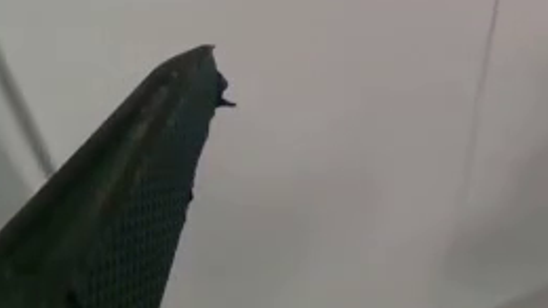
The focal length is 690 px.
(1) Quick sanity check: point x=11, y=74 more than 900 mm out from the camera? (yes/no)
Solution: no
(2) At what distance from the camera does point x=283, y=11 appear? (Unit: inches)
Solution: Approximately 15.3 in.
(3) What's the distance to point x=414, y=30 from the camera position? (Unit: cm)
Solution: That's 43.1 cm.
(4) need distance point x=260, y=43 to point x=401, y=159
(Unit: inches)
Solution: About 6.9 in apart.
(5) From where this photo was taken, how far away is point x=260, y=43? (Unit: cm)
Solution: I'd estimate 39.9 cm.
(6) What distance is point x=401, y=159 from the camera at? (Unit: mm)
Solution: The depth is 522 mm.
